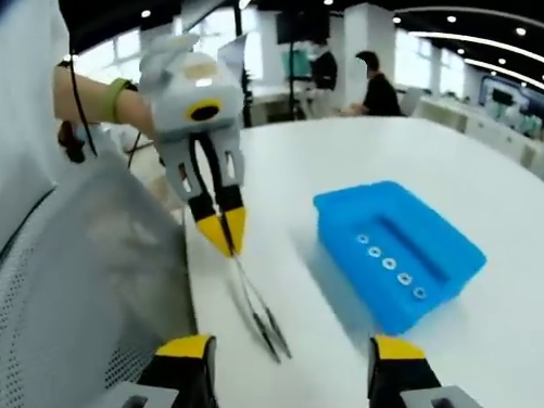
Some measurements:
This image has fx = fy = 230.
Please tell me the depth of the spot at x=175, y=77 as seen from the camera. Answer in a sentence.
Answer:
The camera is 14.4 cm from the spot at x=175, y=77.
Depth difference? the spot at x=375, y=189 vs. the spot at x=114, y=201. Tell me briefly.
Answer:
About 4.9 cm.
How far off is the spot at x=114, y=201 from the spot at x=358, y=313? Tell me briefly.
Answer:
28.4 cm
Straight-line distance, the spot at x=204, y=348 to the spot at x=375, y=189? Tell me briefly.
Answer:
Around 26.1 cm.
what's the gap in depth from the spot at x=204, y=348 to the spot at x=358, y=313
Tell me briefly.
Answer:
9.9 cm.
camera to the spot at x=402, y=258 longer than camera to the spot at x=445, y=187?
Answer:
Nope.
